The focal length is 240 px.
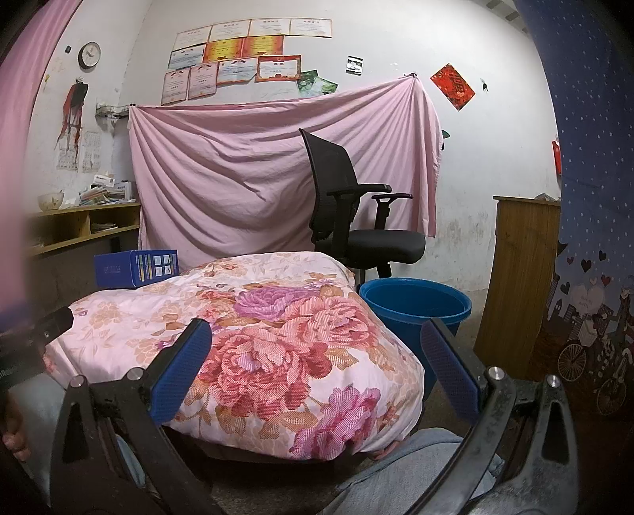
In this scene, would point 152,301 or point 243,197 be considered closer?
point 152,301

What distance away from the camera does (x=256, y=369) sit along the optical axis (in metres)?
0.21

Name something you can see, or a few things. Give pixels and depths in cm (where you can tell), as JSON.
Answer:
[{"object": "blue box", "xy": [136, 268], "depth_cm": 39.7}, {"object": "black office chair", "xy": [357, 214]}, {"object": "blue plastic bucket", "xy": [416, 307], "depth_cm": 61.5}, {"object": "wooden cabinet", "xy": [519, 269], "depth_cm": 62.4}]

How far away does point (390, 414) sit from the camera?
0.20 meters

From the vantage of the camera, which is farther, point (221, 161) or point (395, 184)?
point (395, 184)

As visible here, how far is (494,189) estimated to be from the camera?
1.46 m

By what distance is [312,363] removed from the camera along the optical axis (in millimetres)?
221

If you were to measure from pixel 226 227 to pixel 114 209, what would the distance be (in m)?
0.71

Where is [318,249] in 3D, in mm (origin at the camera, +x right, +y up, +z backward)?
(25, 12, -990)

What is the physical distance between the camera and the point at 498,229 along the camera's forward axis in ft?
2.38

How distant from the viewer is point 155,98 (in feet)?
3.75

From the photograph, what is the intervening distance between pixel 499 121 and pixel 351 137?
4.573 feet

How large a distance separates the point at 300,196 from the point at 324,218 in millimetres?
348

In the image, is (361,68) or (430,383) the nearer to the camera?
(430,383)

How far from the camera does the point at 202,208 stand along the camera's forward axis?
126.4 centimetres

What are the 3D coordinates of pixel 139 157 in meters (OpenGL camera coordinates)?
(-1.055, 0.581, -1.123)

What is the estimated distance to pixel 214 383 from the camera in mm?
197

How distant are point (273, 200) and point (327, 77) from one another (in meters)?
0.86
